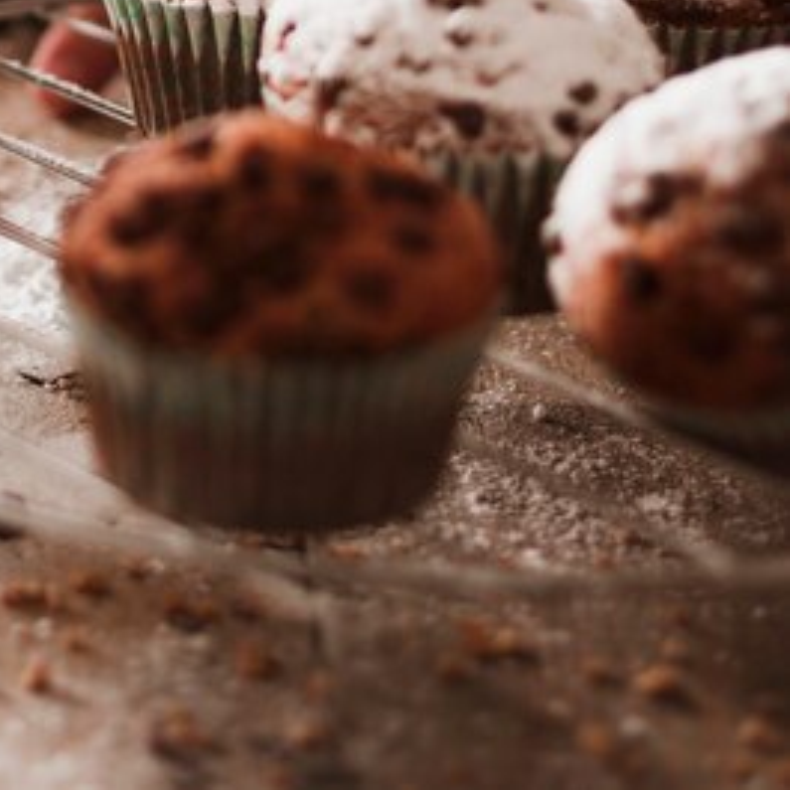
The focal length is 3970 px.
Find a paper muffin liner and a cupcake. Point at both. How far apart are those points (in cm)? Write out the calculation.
Paper muffin liner: pixel (275, 430), depth ≈ 62.3 cm
Cupcake: pixel (275, 323), depth ≈ 61.4 cm
Difference in the image plane ≈ 1.8 cm
Depth difference = 62.3 - 61.4 = 0.9 cm
Straight-line distance = sqrt(difference in the image plane^2 + depth difference^2) = sqrt(1.8^2 + 0.9^2) = 2.0 cm
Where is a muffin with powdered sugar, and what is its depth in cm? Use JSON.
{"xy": [457, 61], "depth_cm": 67.2}
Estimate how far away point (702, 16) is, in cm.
72.4
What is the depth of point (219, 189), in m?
0.626
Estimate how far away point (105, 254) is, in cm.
62.9
